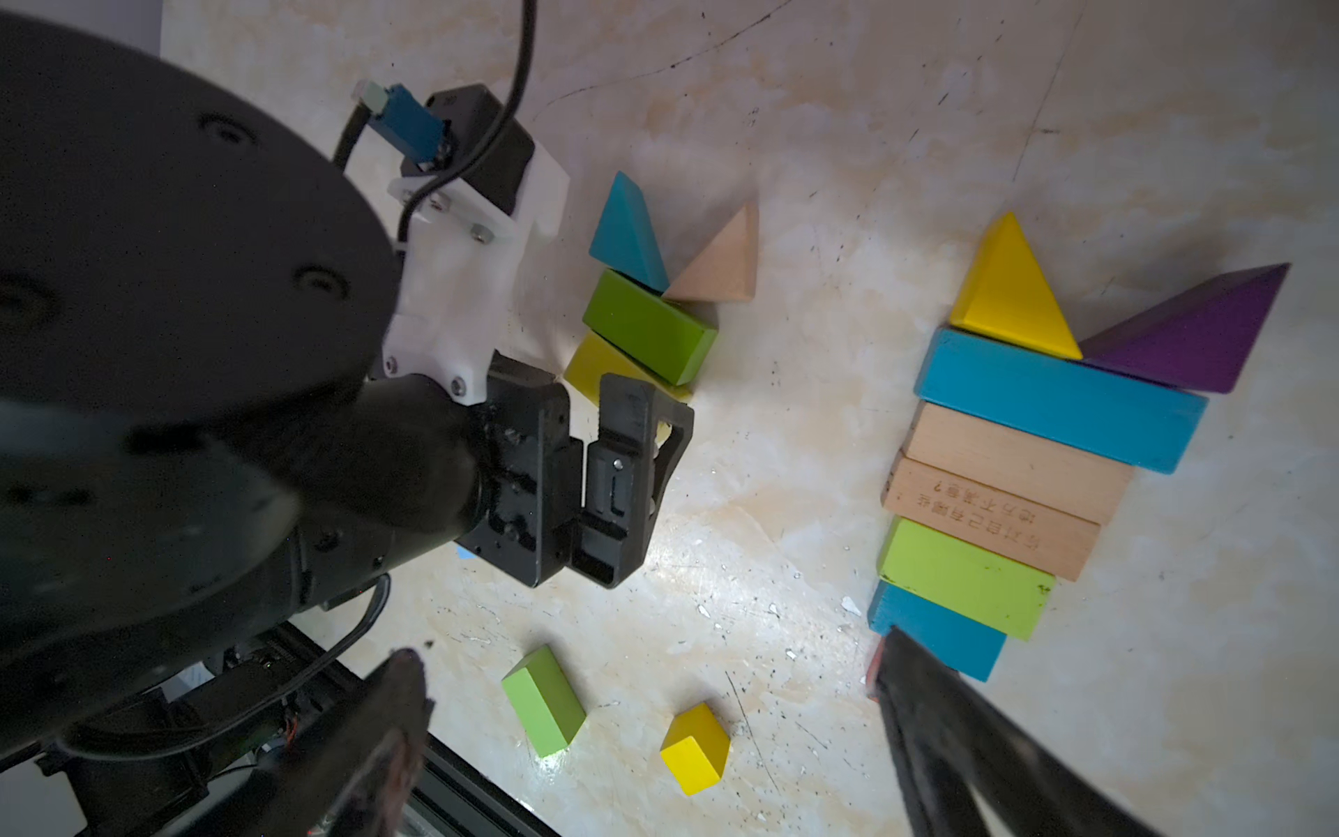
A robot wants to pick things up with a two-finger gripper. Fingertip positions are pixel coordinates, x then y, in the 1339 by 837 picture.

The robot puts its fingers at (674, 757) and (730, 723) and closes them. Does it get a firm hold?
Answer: Yes

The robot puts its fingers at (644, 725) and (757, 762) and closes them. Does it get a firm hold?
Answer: Yes

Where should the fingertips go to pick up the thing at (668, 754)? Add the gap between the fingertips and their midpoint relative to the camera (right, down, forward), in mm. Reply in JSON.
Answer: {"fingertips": [[662, 773], [732, 693]], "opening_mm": 71, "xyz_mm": [25, 178, 270]}

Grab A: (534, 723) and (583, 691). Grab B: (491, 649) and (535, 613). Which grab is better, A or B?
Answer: A

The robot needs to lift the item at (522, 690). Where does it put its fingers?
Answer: [[524, 633], [575, 752]]

